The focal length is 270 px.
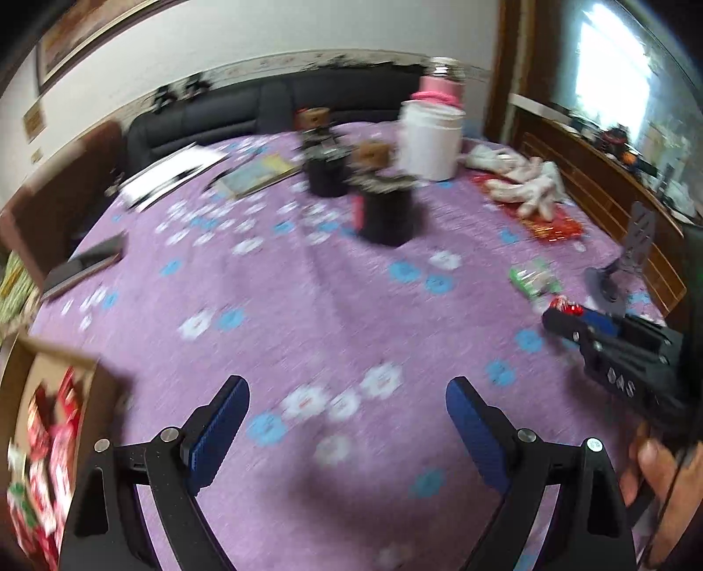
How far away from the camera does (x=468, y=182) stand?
1.135ft

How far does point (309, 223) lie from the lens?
0.890 feet

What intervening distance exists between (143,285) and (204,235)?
0.090 m

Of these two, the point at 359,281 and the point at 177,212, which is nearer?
the point at 359,281

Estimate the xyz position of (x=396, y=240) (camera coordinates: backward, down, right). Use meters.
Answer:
(-0.243, -0.058, 0.046)

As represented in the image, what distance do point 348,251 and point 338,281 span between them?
0.121 feet

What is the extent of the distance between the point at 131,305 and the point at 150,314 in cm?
3.6

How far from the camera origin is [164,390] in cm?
16.0

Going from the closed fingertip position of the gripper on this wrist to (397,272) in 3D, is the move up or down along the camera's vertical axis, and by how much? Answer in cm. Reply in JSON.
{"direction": "up", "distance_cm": 6.1}

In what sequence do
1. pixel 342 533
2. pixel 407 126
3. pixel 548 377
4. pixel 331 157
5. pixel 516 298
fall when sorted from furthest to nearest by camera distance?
pixel 407 126 > pixel 331 157 > pixel 516 298 > pixel 548 377 > pixel 342 533

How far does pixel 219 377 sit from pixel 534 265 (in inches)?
11.52

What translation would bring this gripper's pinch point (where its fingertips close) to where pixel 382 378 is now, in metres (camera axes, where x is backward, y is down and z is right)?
(-0.042, 0.016, 0.024)

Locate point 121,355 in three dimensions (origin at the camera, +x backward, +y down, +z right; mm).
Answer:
(-174, 46, -200)

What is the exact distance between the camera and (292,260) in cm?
23.7

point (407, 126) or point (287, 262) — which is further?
point (407, 126)

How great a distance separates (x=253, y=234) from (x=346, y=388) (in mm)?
186

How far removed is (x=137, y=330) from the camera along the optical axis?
19.0cm

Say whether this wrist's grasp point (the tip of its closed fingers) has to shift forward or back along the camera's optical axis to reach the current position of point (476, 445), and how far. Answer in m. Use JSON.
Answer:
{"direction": "back", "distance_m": 0.055}

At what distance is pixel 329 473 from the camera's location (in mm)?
135

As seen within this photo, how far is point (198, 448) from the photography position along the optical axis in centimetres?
6.4

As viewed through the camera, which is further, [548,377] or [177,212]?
[177,212]

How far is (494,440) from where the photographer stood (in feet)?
0.217

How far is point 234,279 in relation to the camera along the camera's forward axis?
0.739 ft

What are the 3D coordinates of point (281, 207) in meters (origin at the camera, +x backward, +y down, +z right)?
(-0.296, -0.111, -0.077)

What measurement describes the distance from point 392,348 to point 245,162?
39.3 cm

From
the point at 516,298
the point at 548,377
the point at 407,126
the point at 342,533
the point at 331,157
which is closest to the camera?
the point at 342,533

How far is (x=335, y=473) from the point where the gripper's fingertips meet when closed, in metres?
0.065
